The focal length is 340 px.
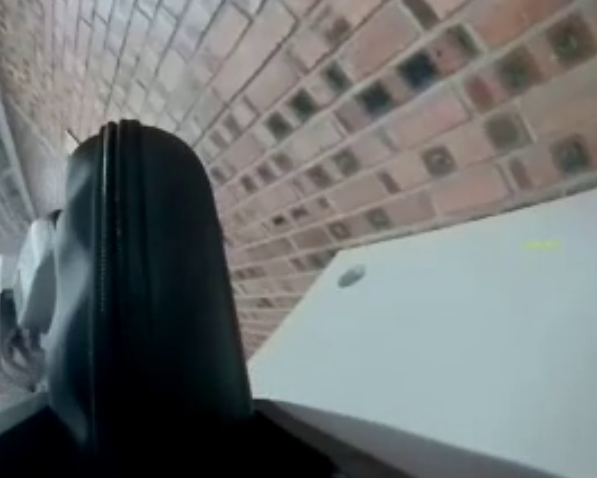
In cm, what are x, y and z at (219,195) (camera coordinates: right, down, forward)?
(-20.1, -11.7, 88.3)

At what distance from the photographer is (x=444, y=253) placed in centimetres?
52.4

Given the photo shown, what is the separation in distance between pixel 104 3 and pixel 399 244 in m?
0.802

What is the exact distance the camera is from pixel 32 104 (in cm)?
123.6

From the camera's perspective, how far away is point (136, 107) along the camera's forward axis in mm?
812

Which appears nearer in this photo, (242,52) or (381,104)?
(381,104)

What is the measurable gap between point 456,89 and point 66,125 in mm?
1405

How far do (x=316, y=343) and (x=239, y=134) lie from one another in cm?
43.4

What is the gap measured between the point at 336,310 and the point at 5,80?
1.960 m

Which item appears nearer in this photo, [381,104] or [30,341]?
[30,341]

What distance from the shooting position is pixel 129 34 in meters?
0.635

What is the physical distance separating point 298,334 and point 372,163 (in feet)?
0.985

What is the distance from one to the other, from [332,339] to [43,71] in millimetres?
1329

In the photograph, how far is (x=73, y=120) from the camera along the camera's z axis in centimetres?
109.8

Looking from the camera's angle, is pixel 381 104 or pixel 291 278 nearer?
pixel 381 104

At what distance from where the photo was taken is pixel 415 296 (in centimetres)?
48.7

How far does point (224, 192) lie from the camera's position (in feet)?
2.818

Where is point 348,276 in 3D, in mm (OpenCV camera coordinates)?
(90, 66, 647)

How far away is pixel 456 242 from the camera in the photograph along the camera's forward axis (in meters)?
0.527

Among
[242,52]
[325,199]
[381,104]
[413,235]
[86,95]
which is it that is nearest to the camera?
[381,104]

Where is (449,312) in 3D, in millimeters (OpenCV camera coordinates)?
(181, 84, 422)

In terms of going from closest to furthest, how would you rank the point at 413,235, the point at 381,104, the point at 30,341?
the point at 30,341 < the point at 381,104 < the point at 413,235

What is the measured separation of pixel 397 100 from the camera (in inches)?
19.08
